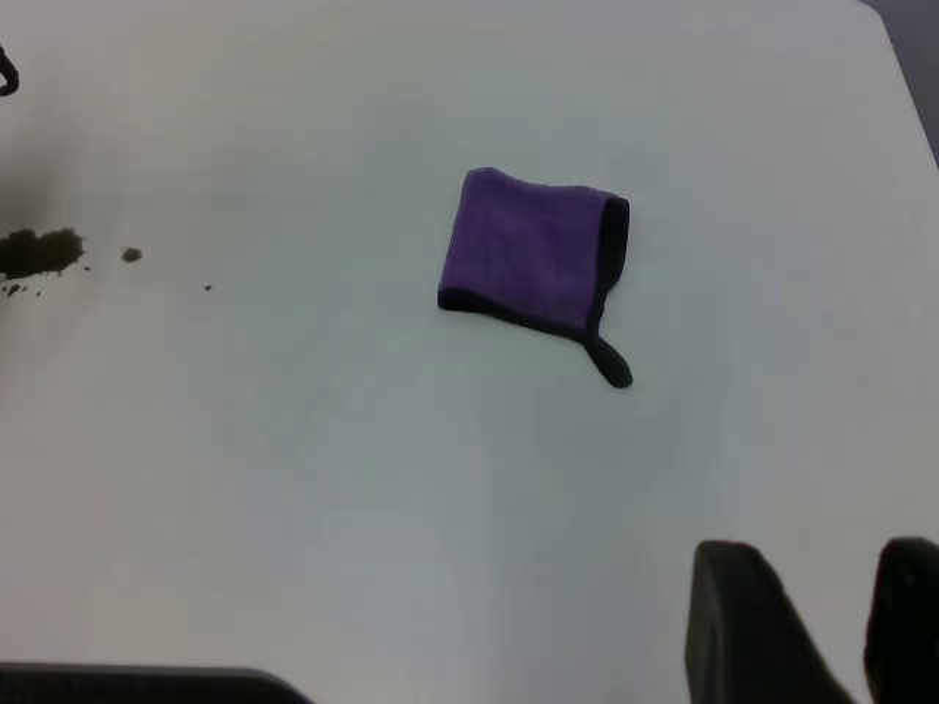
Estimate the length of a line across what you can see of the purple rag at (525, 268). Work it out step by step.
Actual span ≈ 11.0 cm
Opposite edges: (448, 250), (611, 289)
Span in pixels = √((611 - 448)² + (289 - 250)²) = 168 px
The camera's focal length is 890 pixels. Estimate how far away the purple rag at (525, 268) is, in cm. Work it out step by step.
Depth = focal length · actual span / span in pixels = 890 · 11.0 / 168 = 58.3 cm
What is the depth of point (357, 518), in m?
0.508
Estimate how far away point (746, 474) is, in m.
0.526
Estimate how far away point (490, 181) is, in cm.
61.9
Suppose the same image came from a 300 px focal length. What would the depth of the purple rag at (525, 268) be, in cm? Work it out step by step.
Depth = focal length · actual span / span in pixels = 300 · 11.0 / 168 = 19.6 cm
